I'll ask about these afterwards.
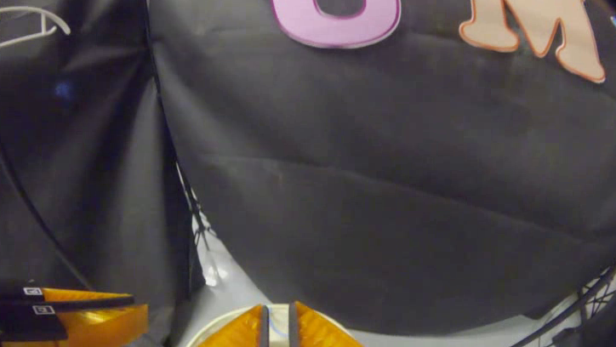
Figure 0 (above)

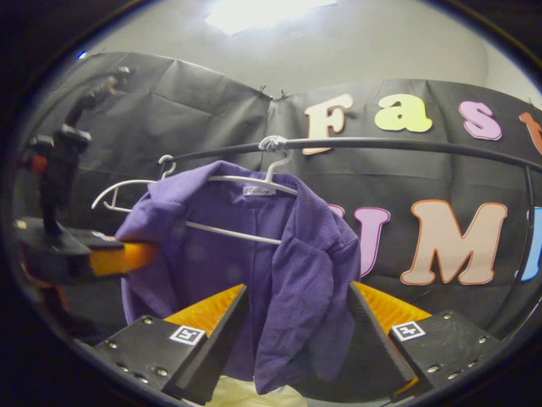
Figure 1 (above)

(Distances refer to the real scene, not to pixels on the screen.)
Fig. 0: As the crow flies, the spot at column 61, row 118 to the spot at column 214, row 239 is 74 cm.
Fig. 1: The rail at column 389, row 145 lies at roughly 21 cm from the camera.
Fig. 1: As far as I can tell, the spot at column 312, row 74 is 89 cm from the camera.
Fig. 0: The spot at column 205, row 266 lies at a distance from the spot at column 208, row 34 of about 94 cm.
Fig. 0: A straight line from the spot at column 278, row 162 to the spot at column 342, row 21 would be 35 cm long.
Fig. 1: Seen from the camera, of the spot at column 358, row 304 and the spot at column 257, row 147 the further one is the spot at column 257, row 147.
